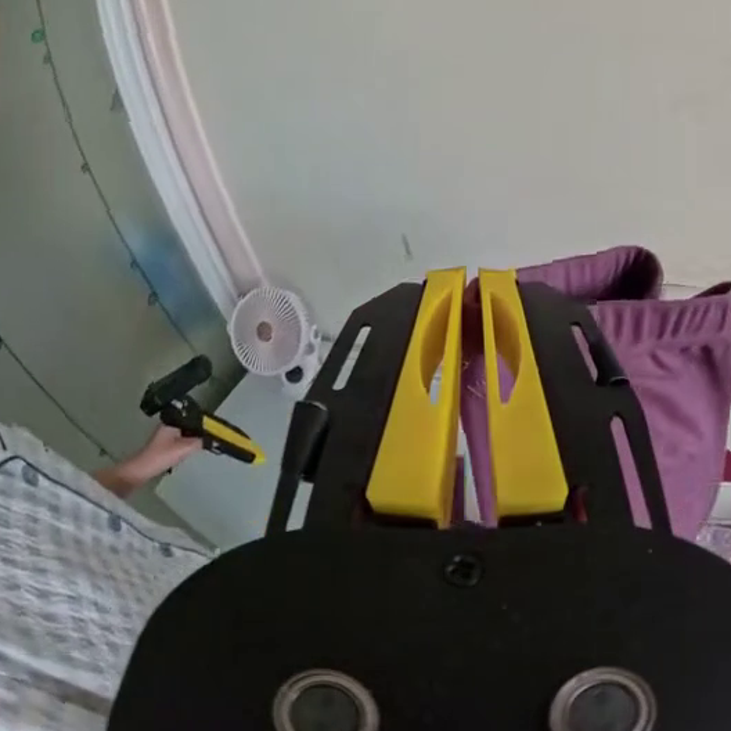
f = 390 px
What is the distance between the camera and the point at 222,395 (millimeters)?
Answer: around 1035 millimeters
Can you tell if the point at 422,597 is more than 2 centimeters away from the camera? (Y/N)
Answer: Y
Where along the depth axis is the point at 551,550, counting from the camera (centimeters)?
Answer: around 5.0 centimeters
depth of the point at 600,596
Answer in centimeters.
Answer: around 4.4 centimeters
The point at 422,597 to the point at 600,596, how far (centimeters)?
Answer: around 2.4 centimeters
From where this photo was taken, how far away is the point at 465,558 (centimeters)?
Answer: around 5.4 centimeters
